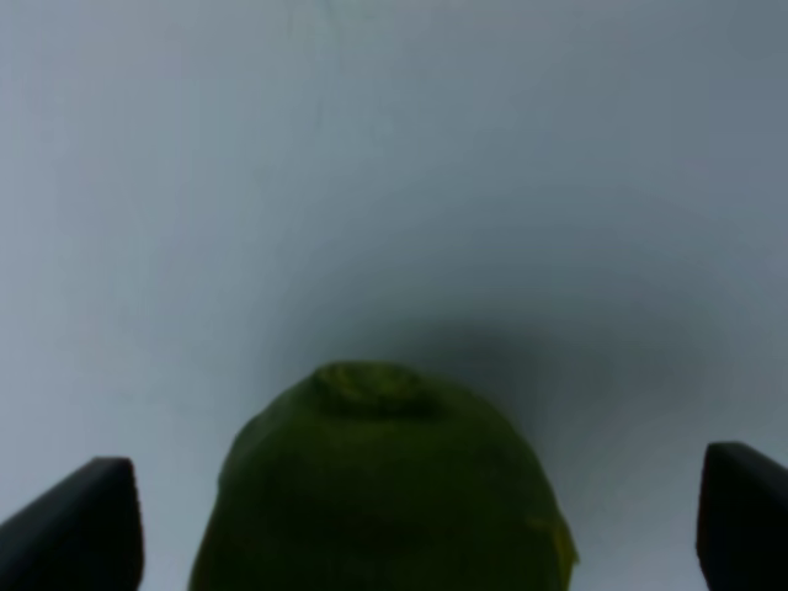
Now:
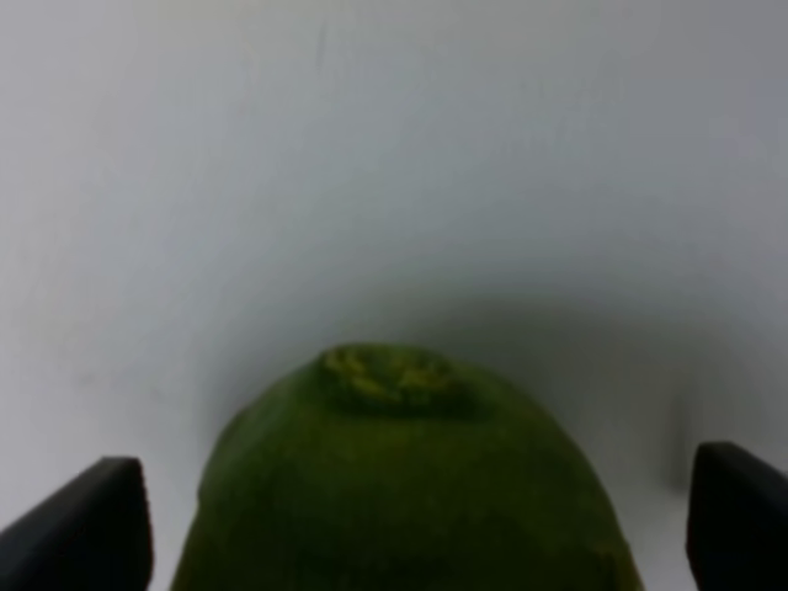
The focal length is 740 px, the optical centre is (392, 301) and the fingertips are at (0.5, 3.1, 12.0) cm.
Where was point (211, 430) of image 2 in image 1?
[233, 431]
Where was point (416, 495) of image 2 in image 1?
[387, 479]
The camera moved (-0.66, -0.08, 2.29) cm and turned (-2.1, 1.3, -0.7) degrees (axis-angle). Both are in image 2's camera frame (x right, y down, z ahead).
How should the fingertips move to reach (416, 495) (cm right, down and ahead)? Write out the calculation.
In image 1: (387, 479)
Lens distortion: small
Without the rotation = (387, 479) rotated by (2.1, -1.3, 0.7) degrees = (368, 450)
Shift in x = 368 - 416 = -48 px
Pixels from centre = 368 - 392 = -24 px
Depth = (focal length · move right - pixels from centre · move ahead) / shift = (740 · (-0.66) - (-24) · 2.29) / (-48) = (-488.4 - (-54.96)) / (-48) = -433.44 / (-48) = 9.0 cm
Right of the camera = (x - centre x) · depth / focal length = (416 - 392) · 9.0 / 740 = 0.3 cm
Down from the camera = (y - centre y) · depth / focal length = (495 - 301) · 9.0 / 740 = 2.4 cm
Offset = (right, down, depth) - fingertips = (0.3, 2.4, 9.0) - (0.5, 3.1, 12.0) = (-0.2, -0.7, -3.0) cm
Would the fingertips close on that exact spot? maybe
